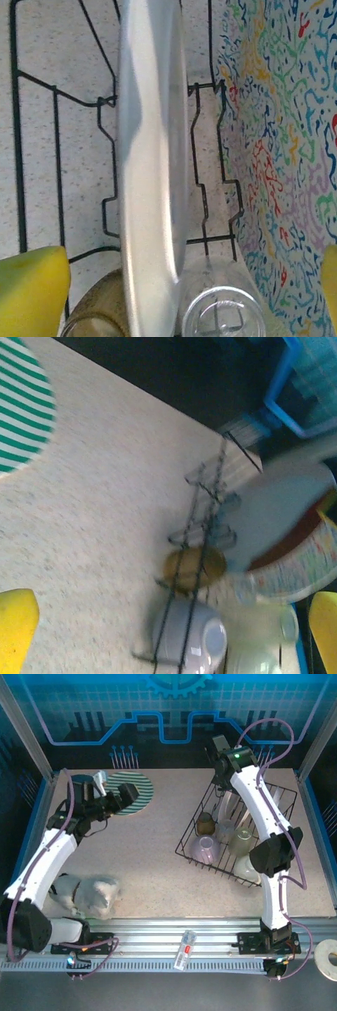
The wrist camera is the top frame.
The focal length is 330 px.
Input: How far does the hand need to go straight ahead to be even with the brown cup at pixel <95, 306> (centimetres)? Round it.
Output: Around 8 cm.
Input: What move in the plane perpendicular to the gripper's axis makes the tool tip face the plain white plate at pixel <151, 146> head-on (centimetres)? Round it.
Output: Left: 1 cm, up: 2 cm.
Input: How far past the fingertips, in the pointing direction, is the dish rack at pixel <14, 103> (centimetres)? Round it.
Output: Around 15 cm.
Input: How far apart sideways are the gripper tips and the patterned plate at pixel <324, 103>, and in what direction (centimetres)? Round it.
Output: Right: 6 cm.
